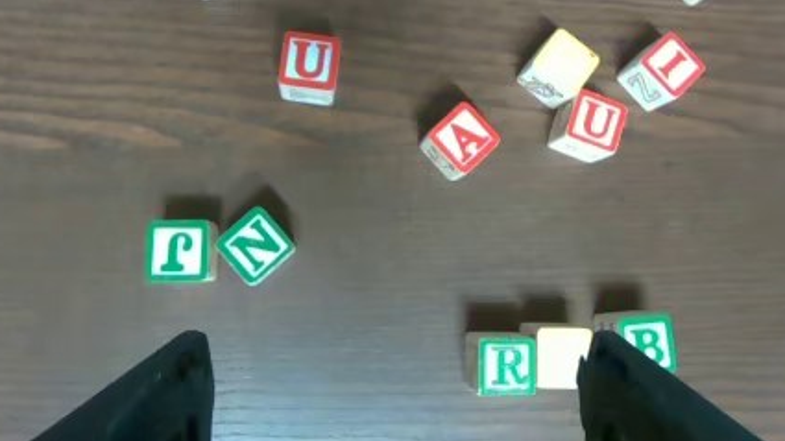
Operator: Suppose the green-framed cube seen at (501, 353) were carried across to the other side of the gripper. Would the gripper then be to the left of it, as the camera sees it?
Robot: no
Operator: Placing a thin print of this photo face up on a lightbox and looking down, which side would the green-edged block seen at (253, 246) appear on: right or left?
Robot: left
Operator: Compared with the spot now at the image centre, does the green-edged block seen at (253, 246) slip out of the picture earlier or later when the camera turns left?
Robot: later
